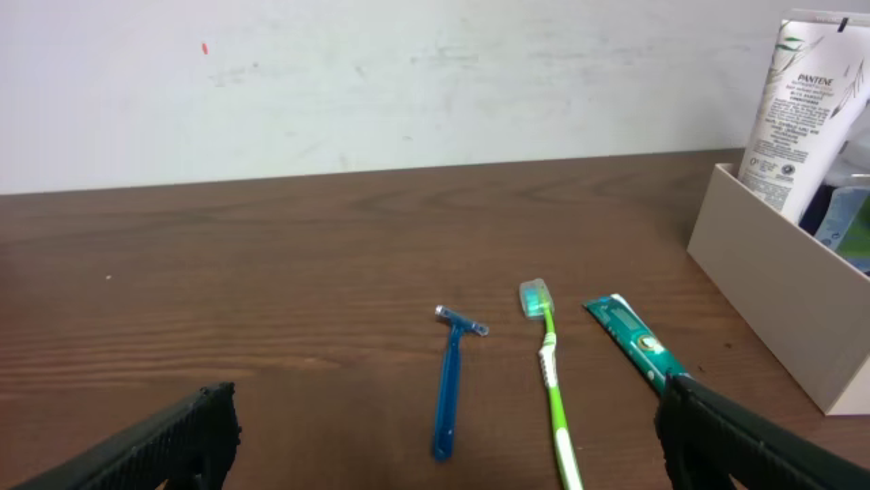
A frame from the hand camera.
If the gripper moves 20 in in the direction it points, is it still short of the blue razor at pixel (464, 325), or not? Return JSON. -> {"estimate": false}
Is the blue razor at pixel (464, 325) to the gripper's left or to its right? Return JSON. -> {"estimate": "right"}
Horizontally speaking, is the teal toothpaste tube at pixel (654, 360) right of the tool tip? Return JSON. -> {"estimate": true}
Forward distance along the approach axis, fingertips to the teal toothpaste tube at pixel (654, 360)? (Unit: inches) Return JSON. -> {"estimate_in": 6.4}
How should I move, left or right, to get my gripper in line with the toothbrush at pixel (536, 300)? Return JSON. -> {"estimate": "right"}
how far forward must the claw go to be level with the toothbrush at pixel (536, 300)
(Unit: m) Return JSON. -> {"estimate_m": 0.233}
